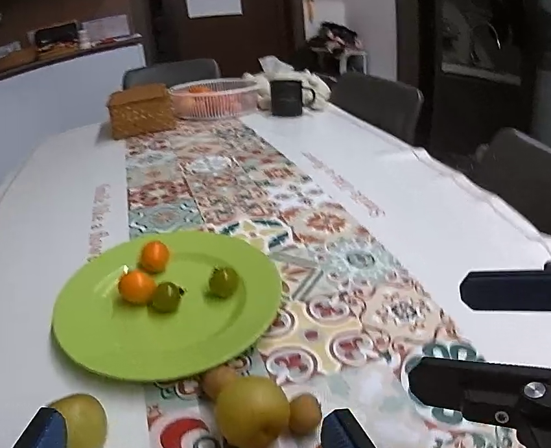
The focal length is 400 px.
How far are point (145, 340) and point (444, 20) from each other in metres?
2.94

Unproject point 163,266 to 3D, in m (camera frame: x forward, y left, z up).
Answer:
(0.406, 0.117, -0.043)

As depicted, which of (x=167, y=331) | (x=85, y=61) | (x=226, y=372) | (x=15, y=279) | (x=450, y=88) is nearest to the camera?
(x=226, y=372)

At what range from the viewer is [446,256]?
455 millimetres

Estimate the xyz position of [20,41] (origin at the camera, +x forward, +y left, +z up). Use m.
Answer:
(1.721, 1.302, 1.103)

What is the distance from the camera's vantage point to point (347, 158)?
0.74 meters

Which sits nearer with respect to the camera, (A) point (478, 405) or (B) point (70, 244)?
(A) point (478, 405)

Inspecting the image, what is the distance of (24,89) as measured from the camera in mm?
1624

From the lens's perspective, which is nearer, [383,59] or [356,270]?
[356,270]

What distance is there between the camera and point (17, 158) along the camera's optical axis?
68.52 inches

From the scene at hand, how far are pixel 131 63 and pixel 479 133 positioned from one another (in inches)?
79.84

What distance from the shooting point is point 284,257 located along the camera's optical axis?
445mm

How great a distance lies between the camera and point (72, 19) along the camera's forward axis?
1.79m

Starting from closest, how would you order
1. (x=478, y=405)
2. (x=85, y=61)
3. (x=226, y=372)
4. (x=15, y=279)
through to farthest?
1. (x=478, y=405)
2. (x=226, y=372)
3. (x=15, y=279)
4. (x=85, y=61)

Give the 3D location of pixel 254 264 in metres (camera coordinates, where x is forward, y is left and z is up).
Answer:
(0.401, 0.021, -0.040)

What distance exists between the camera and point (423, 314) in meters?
0.36

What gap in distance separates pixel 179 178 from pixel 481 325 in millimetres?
509

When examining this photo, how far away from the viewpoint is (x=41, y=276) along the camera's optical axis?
16.46 inches

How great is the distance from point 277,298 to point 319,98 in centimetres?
85.2

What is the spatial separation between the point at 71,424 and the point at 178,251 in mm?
249

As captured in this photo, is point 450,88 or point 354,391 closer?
point 354,391

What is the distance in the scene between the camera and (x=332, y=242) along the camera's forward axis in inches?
18.65

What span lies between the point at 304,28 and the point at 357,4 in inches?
14.54
